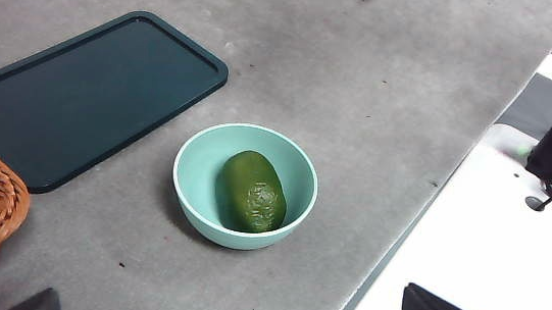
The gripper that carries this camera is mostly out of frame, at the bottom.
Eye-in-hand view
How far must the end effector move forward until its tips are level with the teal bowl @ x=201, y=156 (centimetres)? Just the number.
29
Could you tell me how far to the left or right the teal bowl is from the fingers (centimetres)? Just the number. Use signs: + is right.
-3
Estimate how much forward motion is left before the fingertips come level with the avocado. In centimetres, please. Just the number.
25
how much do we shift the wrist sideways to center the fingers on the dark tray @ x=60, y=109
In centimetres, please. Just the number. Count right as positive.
-18
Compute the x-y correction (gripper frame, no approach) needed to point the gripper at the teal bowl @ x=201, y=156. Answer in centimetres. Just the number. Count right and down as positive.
(-3, 5)
